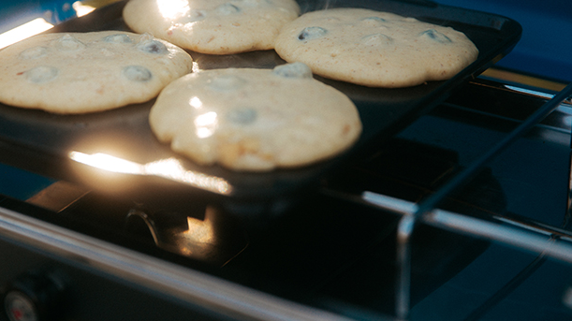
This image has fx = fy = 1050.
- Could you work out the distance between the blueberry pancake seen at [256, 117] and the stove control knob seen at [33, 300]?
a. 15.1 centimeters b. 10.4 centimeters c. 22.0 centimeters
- a.
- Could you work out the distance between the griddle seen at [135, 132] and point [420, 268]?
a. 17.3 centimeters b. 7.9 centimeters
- a.
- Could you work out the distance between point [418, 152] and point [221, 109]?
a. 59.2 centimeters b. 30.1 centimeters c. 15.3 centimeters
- c.
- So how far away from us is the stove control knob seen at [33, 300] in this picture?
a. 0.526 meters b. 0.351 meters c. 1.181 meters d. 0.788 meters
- a.
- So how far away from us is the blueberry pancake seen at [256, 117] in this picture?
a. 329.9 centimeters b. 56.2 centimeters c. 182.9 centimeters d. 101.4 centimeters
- b.
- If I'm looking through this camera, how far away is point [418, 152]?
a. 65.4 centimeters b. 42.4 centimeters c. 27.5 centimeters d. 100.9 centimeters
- a.
